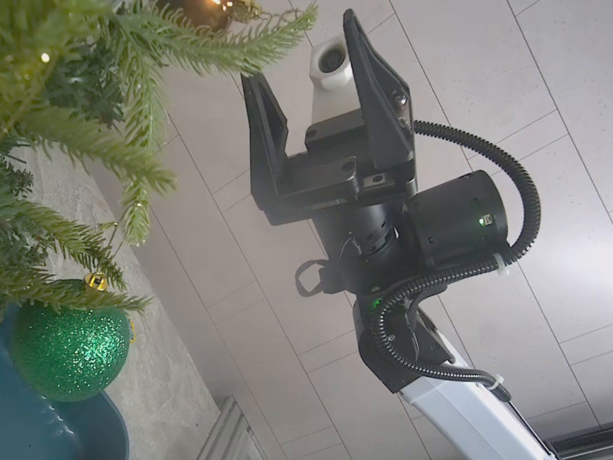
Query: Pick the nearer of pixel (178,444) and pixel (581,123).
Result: pixel (178,444)
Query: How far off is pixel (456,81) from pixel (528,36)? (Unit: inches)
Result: 3.7 in
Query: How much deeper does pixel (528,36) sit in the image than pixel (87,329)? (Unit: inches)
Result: 20.2 in
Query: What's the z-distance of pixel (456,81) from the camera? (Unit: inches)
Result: 26.8 in
